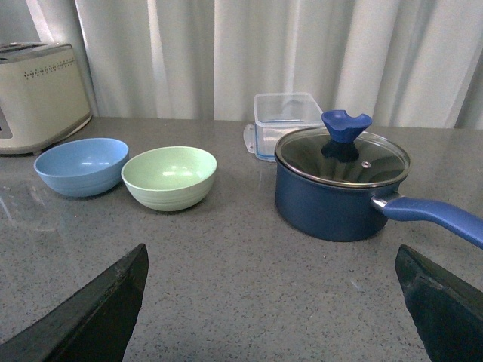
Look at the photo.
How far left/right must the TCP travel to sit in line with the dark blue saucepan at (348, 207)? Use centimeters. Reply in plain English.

Taken left-right from the claw, the dark blue saucepan at (348, 207) is located 11.5 cm to the right.

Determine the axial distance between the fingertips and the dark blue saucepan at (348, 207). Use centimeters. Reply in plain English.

Moving straight along its axis, the tool tip reaches the level of the dark blue saucepan at (348, 207) after 21.3 cm.

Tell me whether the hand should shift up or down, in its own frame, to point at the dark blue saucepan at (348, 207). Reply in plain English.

In the gripper frame, the vertical direction toward the dark blue saucepan at (348, 207) is down.

